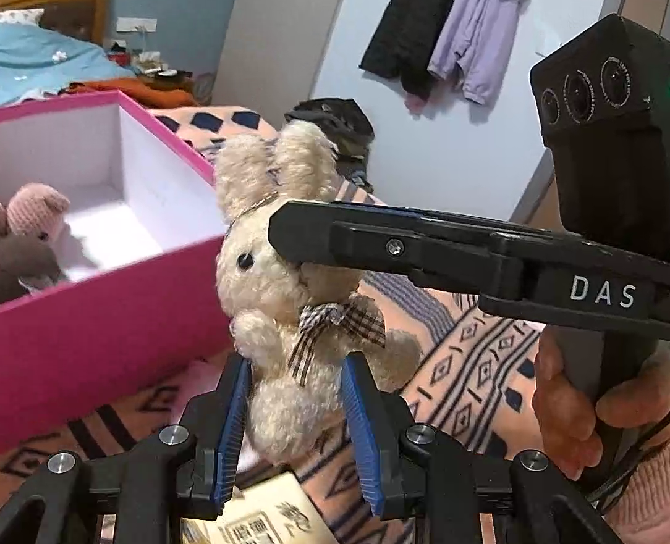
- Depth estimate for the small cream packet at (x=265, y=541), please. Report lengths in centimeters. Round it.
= 15
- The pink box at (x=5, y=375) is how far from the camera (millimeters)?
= 114
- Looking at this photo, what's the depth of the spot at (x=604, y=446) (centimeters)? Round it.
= 12
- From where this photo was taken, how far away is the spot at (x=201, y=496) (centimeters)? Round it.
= 6
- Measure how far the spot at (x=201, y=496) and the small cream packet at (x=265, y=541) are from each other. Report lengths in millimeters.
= 119
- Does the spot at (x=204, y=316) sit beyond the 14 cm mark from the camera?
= yes
